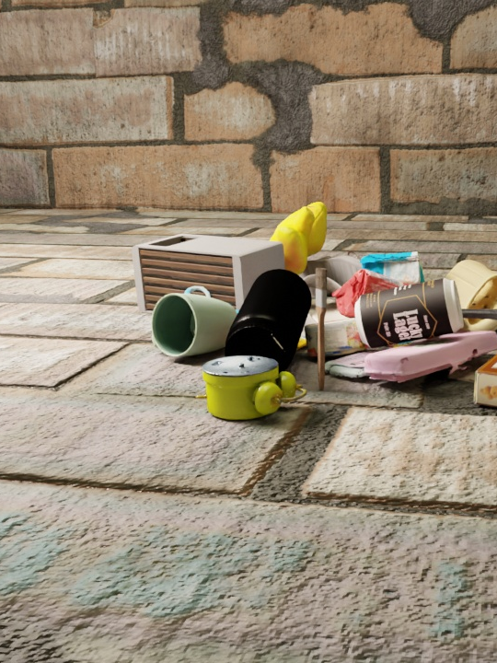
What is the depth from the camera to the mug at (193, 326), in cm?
116.2
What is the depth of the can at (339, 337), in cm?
114.1
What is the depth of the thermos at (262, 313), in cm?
107.1
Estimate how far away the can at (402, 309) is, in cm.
108.0
